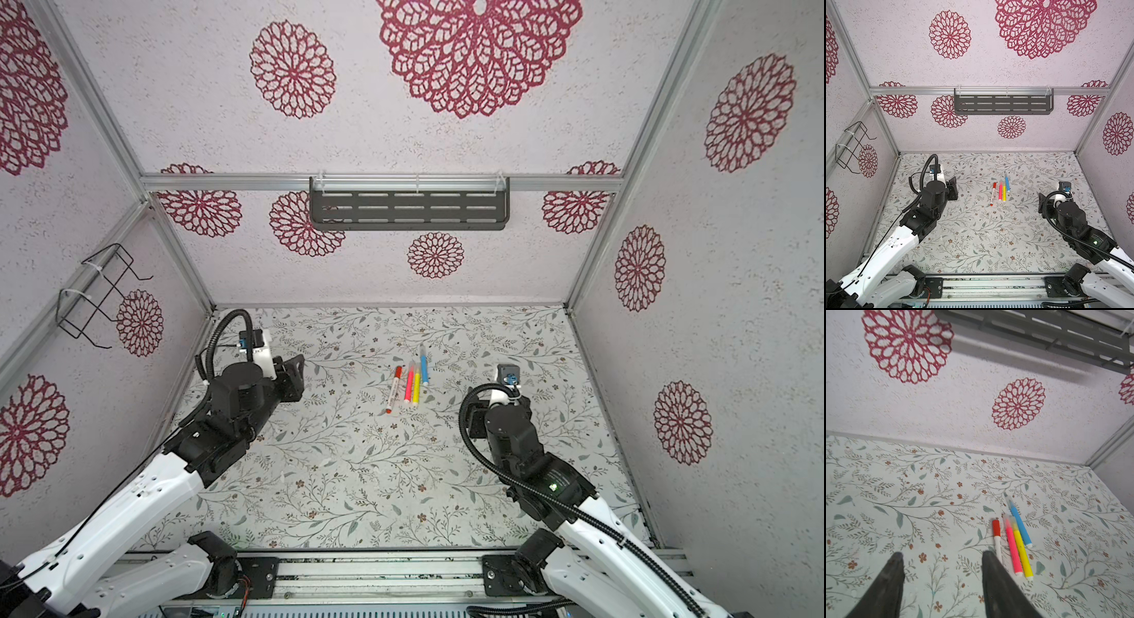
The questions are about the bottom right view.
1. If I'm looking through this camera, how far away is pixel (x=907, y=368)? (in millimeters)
Roughly 424 millimeters
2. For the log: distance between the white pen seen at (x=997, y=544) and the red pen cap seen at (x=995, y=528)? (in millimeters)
Roughly 37 millimeters
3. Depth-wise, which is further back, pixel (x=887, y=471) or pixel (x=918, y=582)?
Pixel (x=887, y=471)
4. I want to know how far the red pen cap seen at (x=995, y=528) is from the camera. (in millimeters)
Roughly 437 millimeters
